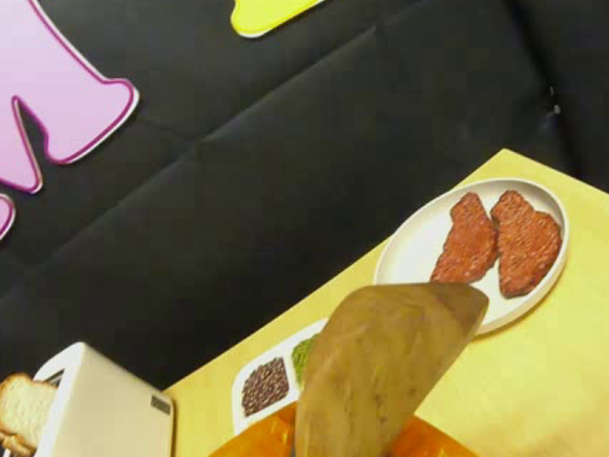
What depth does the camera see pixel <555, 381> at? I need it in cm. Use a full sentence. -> The camera sees pixel <555, 381> at a depth of 27cm.
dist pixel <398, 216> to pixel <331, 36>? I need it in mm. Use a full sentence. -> The segment joining pixel <398, 216> and pixel <331, 36> has a length of 328mm.
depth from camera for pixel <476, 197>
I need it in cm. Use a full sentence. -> The distance from the camera to pixel <476, 197> is 45cm.
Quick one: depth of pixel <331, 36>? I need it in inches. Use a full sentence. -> Pixel <331, 36> appears at a camera distance of 23in.
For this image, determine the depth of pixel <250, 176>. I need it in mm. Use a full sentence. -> Relative to the camera, pixel <250, 176> sits at a depth of 618mm.
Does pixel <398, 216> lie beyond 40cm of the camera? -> Yes
